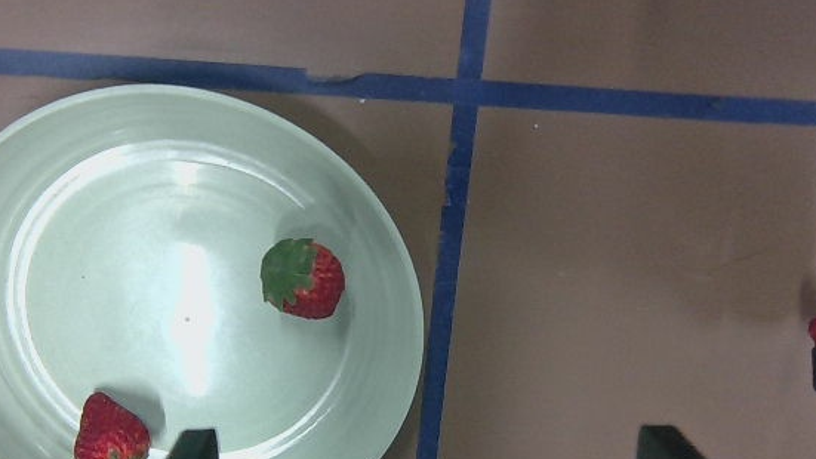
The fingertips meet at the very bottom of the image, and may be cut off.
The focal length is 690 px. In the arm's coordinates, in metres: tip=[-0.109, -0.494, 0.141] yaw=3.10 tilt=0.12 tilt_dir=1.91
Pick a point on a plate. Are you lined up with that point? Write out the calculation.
Plate: at (99, 240)
Where the gripper would land: (396, 275)
Gap right in the image ≈ -0.120 m
Gap up in the image ≈ 0.014 m
Image right, in the arm's axes = (cos(yaw), sin(yaw)) = (cos(3.10), sin(3.10)) = (-0.999, 0.042)
Image up, in the arm's axes = (-sin(yaw), cos(yaw)) = (-0.042, -0.999)
Move = gap right · image right + gap up · image up = -0.120 · (-0.999, 0.042) + 0.014 · (-0.042, -0.999) = (0.119, -0.019) m
Goal = tip + move = (-0.109, -0.494) + (0.119, -0.019) = (0.010, -0.513) m
Distance to move = √(0.119² + (-0.019)²) = 0.121 m
Lined up (within 0.02 m)? 0.121 ≥ 0.02, so no
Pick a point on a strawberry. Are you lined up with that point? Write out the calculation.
Strawberry: at (302, 277)
Where the gripper would land: (396, 275)
Gap right in the image ≈ -0.036 m
Gap up in the image ≈ 0.004 m
Image right, in the arm's axes = (cos(yaw), sin(yaw)) = (cos(3.10), sin(3.10)) = (-0.999, 0.042)
Image up, in the arm's axes = (-sin(yaw), cos(yaw)) = (-0.042, -0.999)
Move = gap right · image right + gap up · image up = -0.036 · (-0.999, 0.042) + 0.004 · (-0.042, -0.999) = (0.036, -0.006) m
Goal = tip + move = (-0.109, -0.494) + (0.036, -0.006) = (-0.073, -0.500) m
Distance to move = √(0.036² + (-0.006)²) = 0.036 m
Lined up (within 0.02 m)? 0.036 ≥ 0.02, so no
